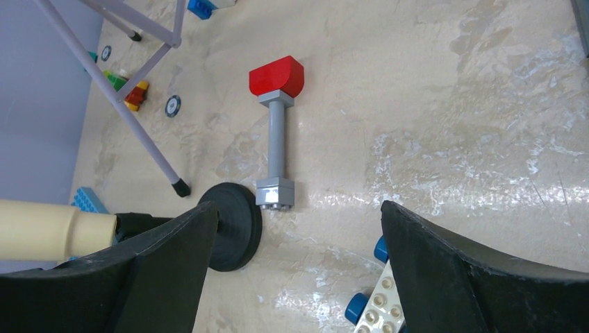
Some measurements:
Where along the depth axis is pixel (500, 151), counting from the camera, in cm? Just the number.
24.9
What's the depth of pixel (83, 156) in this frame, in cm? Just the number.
68.5
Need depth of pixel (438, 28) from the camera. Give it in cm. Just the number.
29.5
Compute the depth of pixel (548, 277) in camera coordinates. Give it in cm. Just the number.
5.4
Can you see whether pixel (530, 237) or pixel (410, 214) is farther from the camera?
pixel (530, 237)
